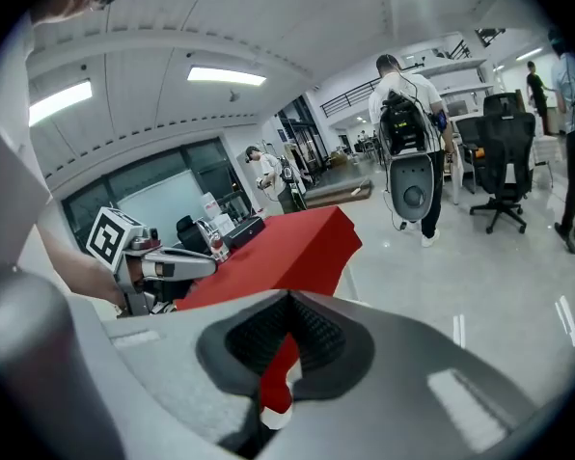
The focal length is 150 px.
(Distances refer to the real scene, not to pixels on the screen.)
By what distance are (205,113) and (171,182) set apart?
1762 millimetres

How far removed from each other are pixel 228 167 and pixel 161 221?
2072mm

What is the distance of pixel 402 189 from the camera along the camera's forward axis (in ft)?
2.922

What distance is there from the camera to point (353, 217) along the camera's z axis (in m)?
2.159

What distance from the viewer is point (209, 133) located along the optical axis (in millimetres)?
2926

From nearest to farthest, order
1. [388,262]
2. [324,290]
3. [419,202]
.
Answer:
[324,290], [419,202], [388,262]

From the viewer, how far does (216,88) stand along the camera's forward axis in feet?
5.943

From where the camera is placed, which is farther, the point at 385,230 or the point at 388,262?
the point at 385,230

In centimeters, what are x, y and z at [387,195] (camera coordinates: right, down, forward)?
(170.7, -56.5, 217.8)

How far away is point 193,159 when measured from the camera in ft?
9.675

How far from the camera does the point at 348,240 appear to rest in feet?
2.233

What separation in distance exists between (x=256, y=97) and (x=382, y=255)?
4.087 m

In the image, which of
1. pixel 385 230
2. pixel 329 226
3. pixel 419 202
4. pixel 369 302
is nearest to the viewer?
pixel 329 226

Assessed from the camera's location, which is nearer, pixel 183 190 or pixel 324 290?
pixel 324 290

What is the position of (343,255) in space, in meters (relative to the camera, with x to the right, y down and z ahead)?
(0.255, 0.116, 0.642)

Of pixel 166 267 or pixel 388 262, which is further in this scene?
pixel 388 262

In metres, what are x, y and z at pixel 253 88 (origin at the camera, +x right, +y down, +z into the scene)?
(-0.740, -3.029, 2.286)

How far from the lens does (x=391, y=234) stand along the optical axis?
1.458 metres

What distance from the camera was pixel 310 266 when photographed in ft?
1.651

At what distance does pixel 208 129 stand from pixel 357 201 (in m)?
3.762

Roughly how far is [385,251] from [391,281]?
0.375 meters

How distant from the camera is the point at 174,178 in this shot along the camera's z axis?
267.5 centimetres

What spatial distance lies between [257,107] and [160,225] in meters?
3.812
